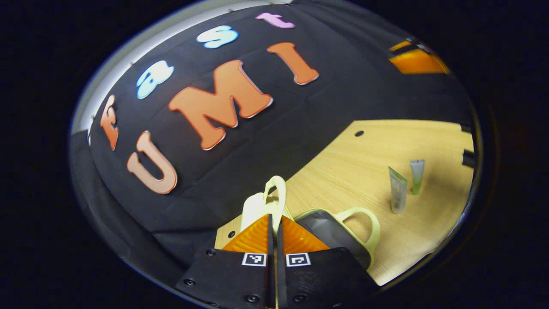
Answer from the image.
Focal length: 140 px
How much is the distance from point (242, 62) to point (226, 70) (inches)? About 2.5 in
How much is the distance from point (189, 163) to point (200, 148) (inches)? About 2.9 in
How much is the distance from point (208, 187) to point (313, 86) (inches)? About 22.2 in
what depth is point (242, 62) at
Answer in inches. About 12.7 in
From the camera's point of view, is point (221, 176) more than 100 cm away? Nope
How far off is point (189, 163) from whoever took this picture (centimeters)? About 37.7 cm
